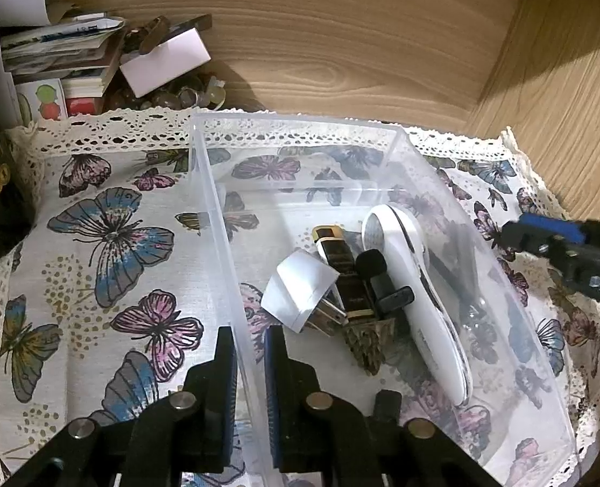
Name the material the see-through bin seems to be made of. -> Clear plastic
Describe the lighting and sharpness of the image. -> The scene is fairly well lit, with a slightly soft, grainy look.
What depth does the camera see the white charger plug at [300, 287] at? Report lengths in centimetres. No need to be exact. -> The photo places the white charger plug at [300, 287] at a depth of 17cm.
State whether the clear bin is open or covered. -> Open, with no lid
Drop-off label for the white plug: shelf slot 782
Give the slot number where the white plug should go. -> The white plug should go in shelf slot 782.
Depth comparison between point [483, 60] and the butterfly-print cloth at [123, 240]: which is farther? -> Of the two, point [483, 60] and the butterfly-print cloth at [123, 240], the farther is point [483, 60].
